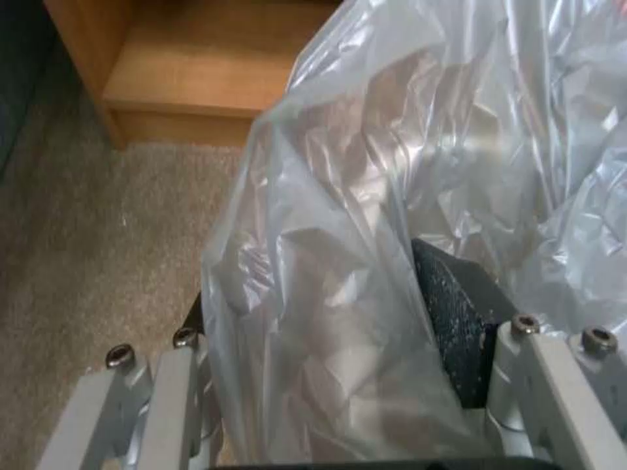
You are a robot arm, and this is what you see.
Query: What's the depth of pixel [8, 384] in this frame? Report lengths in centimeters.
Result: 32.6 cm.
Query: What's the distance from my viewpoint to pixel [42, 178]? Report lengths in centimeters.
Result: 41.1 cm.
Query: How much distance separates the camera from pixel [52, 72]? Report lengths in centimeters.
Result: 46.8 cm.
Query: Based on this photo, what's the distance between pixel [8, 384] and pixel [123, 327]? Report lengths in centimeters.
Result: 11.4 cm.
Query: Next, the distance between pixel [31, 193] and pixel [52, 72]. Report lengths in centimeters.
Result: 16.1 cm.
Query: Of pixel [194, 130] and pixel [134, 303], which is a longer way from the camera?
Result: Pixel [194, 130].
Query: Roughly how far is pixel [134, 303] from pixel [194, 130] in the actual scene? Report lengths in centimeters.
Result: 18.7 cm.
